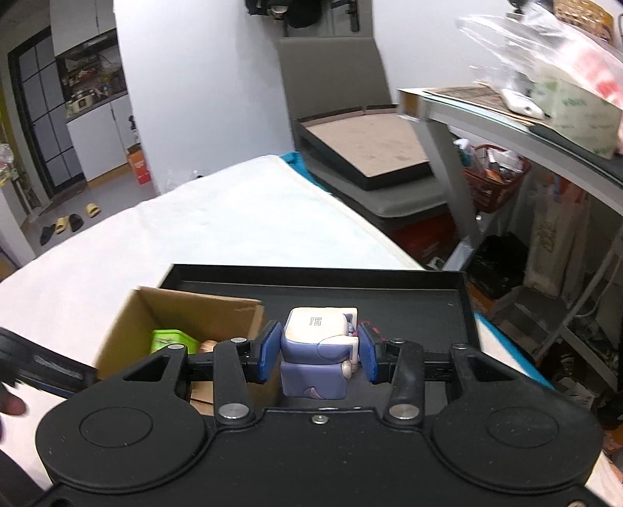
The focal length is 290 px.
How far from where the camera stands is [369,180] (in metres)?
0.579

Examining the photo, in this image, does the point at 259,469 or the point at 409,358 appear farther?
the point at 409,358

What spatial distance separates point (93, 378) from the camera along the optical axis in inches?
7.66

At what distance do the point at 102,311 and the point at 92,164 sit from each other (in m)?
2.589

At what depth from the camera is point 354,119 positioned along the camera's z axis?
82.6 centimetres

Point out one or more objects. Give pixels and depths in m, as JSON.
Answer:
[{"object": "box", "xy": [183, 312], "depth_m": 0.277}]

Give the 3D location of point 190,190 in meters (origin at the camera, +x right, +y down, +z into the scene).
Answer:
(-0.324, -0.168, 0.659)

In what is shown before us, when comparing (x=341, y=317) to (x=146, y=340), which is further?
(x=146, y=340)

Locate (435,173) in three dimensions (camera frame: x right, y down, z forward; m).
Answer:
(0.198, -0.145, 0.455)

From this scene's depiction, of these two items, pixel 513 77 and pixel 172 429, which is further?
pixel 513 77

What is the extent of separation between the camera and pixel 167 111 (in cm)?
125.3

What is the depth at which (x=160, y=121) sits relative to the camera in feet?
4.144

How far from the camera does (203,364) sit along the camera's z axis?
8.7cm

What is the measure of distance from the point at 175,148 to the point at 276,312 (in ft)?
4.743

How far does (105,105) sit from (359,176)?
8.532 feet

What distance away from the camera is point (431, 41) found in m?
0.645

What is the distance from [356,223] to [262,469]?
1.502ft

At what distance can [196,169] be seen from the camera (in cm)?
152.0
